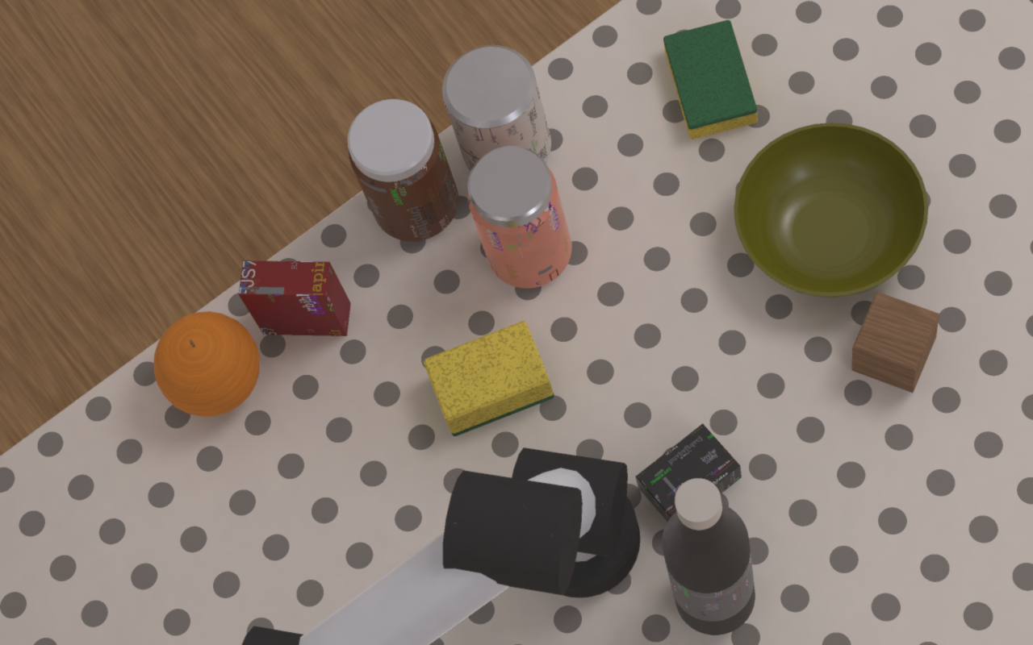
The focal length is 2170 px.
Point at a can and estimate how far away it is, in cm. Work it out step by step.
Location: (495, 103)
Opposite edges: (479, 46), (504, 146)
Size in the image = √((504 - 479)² + (146 - 46)²) = 103 px
True size ≈ 8.1 cm
Distance from the camera = focal length × true size / size in the image = 2170 × 8.1 / 103 = 170.7 cm
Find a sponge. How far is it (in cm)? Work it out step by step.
Location: (710, 79)
Opposite edges: (696, 28), (725, 130)
Size in the image = √((725 - 696)² + (130 - 28)²) = 106 px
True size ≈ 9.1 cm
Distance from the camera = focal length × true size / size in the image = 2170 × 9.1 / 106 = 186.3 cm
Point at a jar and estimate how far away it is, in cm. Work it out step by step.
Location: (403, 170)
Opposite edges: (360, 185), (445, 154)
Size in the image = √((445 - 360)² + (185 - 154)²) = 90 px
True size ≈ 7.0 cm
Distance from the camera = focal length × true size / size in the image = 2170 × 7.0 / 90 = 168.8 cm
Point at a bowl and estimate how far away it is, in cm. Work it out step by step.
Location: (830, 210)
Opposite edges: (733, 210), (927, 210)
Size in the image = 927 - 733 = 194 px
True size ≈ 14.9 cm
Distance from the camera = focal length × true size / size in the image = 2170 × 14.9 / 194 = 166.7 cm
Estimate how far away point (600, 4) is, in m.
2.872
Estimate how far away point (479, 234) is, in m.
1.682
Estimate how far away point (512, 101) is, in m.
1.683
